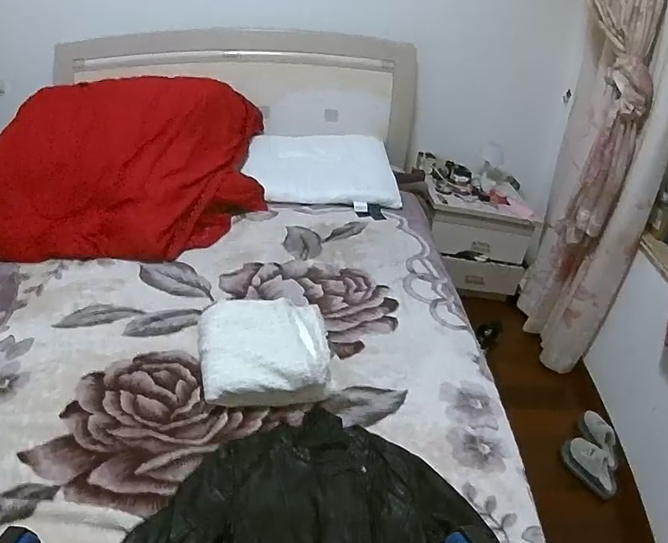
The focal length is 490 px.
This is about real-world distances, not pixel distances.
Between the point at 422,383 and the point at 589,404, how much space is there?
1200mm

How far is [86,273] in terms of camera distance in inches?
50.94

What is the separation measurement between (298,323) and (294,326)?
0.052 feet

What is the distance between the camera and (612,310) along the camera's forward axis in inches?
70.14

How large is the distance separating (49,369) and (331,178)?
1.22 meters

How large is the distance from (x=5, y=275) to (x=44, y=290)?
0.20 meters

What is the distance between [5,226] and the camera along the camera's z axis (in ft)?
4.35

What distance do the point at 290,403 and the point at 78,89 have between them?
4.764 feet

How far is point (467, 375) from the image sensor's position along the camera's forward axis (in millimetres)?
1162

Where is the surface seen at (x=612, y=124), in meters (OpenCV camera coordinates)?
(0.998, -0.571, 1.464)

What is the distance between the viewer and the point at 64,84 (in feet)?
5.77

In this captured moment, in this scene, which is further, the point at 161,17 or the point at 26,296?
the point at 161,17

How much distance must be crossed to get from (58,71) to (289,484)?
6.273 feet

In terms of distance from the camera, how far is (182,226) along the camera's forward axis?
56.06 inches

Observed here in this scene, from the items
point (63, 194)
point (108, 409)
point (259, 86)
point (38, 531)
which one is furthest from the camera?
point (259, 86)

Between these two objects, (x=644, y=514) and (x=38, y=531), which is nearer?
(x=38, y=531)

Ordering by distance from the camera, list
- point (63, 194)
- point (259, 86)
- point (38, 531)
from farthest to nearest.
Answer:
point (259, 86), point (63, 194), point (38, 531)

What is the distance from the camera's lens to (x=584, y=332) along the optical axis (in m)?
1.84

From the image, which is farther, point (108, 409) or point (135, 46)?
point (135, 46)

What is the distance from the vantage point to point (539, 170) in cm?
230.6

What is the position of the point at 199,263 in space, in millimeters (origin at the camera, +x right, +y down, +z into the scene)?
(-394, -31, 1397)

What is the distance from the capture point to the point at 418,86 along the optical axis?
202.6 cm

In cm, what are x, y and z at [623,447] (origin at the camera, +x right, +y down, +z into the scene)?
(119.5, 60.1, 159.4)
